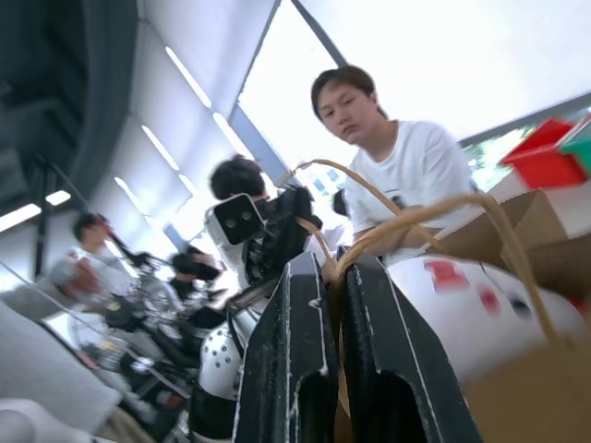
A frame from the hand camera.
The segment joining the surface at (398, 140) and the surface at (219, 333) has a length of 81 centimetres.
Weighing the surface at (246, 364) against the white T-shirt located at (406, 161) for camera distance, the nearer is the surface at (246, 364).
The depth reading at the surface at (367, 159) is 107 centimetres.
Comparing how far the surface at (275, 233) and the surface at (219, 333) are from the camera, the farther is the surface at (219, 333).
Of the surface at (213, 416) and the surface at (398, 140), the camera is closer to the surface at (213, 416).
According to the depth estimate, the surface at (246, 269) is 30 centimetres from the camera.
